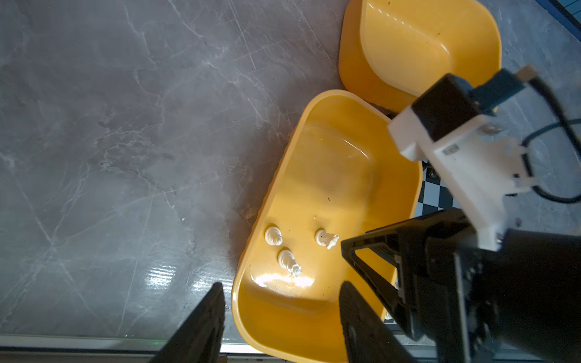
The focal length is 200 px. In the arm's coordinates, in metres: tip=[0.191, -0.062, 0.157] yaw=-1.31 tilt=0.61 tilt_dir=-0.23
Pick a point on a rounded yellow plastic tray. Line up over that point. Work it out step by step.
Rounded yellow plastic tray: pixel (408, 42)
Where the gripper would land: (250, 248)
Offset right in the picture: about 0.262 m
Offset up in the picture: about 0.268 m
Picture right, in the arm's axes = (cos(yaw), sin(yaw)) = (cos(-1.31), sin(-1.31)) = (0.258, -0.966)
Picture up, in the arm's axes = (-sin(yaw), cos(yaw)) = (0.966, 0.258)
Move = offset right * picture right + offset up * picture up = 0.262 * (0.258, -0.966) + 0.268 * (0.966, 0.258) = (0.326, -0.184) m
Goal = tip + move = (0.191, -0.062) + (0.326, -0.184) = (0.517, -0.246) m
Distance to move = sqrt(0.326^2 + (-0.184)^2) = 0.374 m
Lined up to begin with (within 0.02 m)? 0.374 >= 0.02, so no
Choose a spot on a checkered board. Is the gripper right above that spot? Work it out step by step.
Checkered board: pixel (436, 199)
Where the gripper would land: (250, 248)
Offset right in the picture: about 0.295 m
Offset up in the picture: about 0.032 m
Picture right, in the arm's axes = (cos(yaw), sin(yaw)) = (cos(-1.31), sin(-1.31)) = (0.258, -0.966)
Picture up, in the arm's axes = (-sin(yaw), cos(yaw)) = (0.966, 0.258)
Move = offset right * picture right + offset up * picture up = 0.295 * (0.258, -0.966) + 0.032 * (0.966, 0.258) = (0.107, -0.277) m
Goal = tip + move = (0.191, -0.062) + (0.107, -0.277) = (0.298, -0.339) m
Distance to move = sqrt(0.107^2 + (-0.277)^2) = 0.297 m
Lined up (within 0.02 m)? 0.297 >= 0.02, so no
